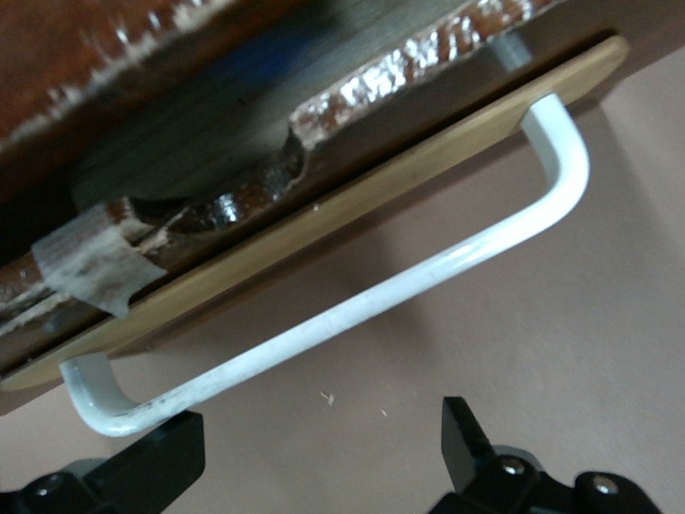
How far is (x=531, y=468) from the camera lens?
104mm

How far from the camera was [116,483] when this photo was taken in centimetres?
10.0

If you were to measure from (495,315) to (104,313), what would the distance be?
8.27 inches

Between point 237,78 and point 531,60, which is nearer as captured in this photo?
point 237,78

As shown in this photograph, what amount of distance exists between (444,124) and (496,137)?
2.9cm

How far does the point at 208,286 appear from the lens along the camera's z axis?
14.6cm

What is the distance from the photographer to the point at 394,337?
0.876 ft

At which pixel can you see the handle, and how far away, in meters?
(353,311), 0.116 meters

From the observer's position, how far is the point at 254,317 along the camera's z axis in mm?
290

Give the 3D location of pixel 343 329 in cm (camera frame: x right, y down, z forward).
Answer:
(-0.1, 1.9, 11.8)

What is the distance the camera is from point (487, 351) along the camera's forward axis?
253mm

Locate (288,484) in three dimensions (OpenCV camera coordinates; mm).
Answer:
(-38, 147, 272)

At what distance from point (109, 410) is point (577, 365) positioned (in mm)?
239

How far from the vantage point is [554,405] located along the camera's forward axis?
0.793 ft

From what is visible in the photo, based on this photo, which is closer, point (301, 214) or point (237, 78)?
point (237, 78)

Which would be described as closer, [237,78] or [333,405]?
[237,78]

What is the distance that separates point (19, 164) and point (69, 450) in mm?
316

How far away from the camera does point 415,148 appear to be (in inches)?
4.94
